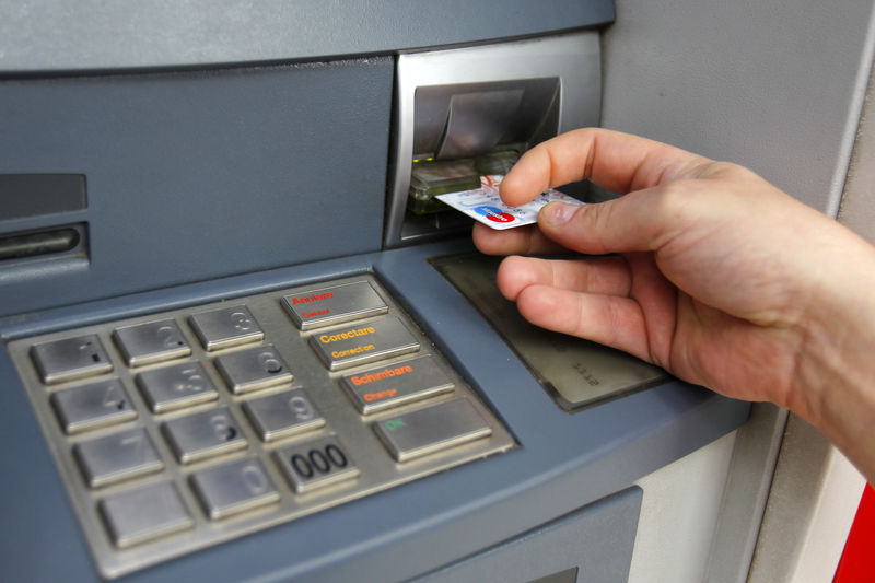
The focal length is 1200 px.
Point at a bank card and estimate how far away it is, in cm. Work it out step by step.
Position in the image: (498, 209)
Endpoints: (434, 197), (582, 203)
Span in pixels = sqrt((582 - 434)^2 + (203 - 197)^2) = 148 px
Physical span: about 5.9 cm
Depth = focal length * physical span / span in pixels = 1200 * 5.9 / 148 = 47.8 cm
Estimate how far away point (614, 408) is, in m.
0.437
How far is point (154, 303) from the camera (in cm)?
44.0
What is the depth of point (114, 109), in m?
0.410
